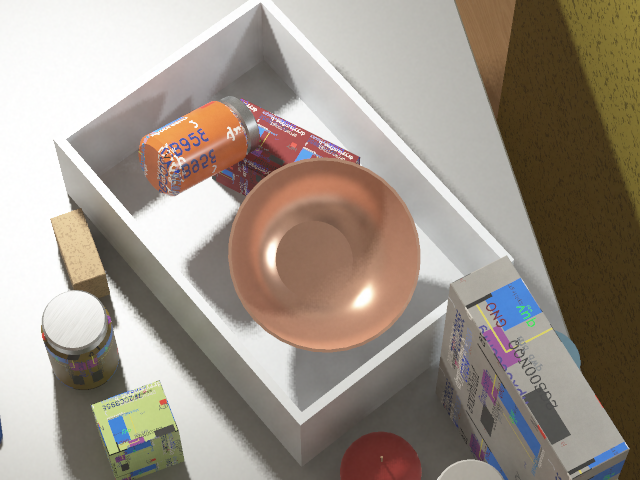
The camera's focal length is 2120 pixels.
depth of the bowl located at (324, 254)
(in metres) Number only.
2.07
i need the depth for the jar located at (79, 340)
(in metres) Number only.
1.98
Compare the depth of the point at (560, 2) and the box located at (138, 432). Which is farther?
point at (560, 2)
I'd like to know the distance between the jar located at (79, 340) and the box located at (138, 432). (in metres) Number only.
0.10
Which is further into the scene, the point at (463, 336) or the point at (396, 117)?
point at (396, 117)
